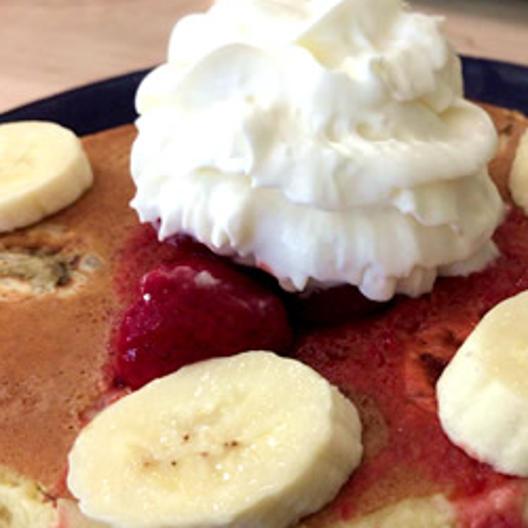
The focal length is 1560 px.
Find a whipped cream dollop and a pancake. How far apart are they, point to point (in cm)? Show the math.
Whipped cream dollop: at (317, 140), depth ~ 26.2 cm
Pancake: at (379, 364), depth ~ 26.7 cm
Gap across the image ~ 3.9 cm
Depth gap = 26.7 - 26.2 = 0.5 cm
Total distance = sqrt(gap across the image**2 + depth gap**2) = sqrt(3.9**2 + 0.5**2) = 3.9 cm
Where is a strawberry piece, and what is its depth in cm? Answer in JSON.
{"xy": [195, 319], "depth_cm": 25.7}
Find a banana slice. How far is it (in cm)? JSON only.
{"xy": [216, 453], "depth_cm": 23.8}
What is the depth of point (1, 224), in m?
0.301
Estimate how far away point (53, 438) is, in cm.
25.3
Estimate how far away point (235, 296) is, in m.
0.261
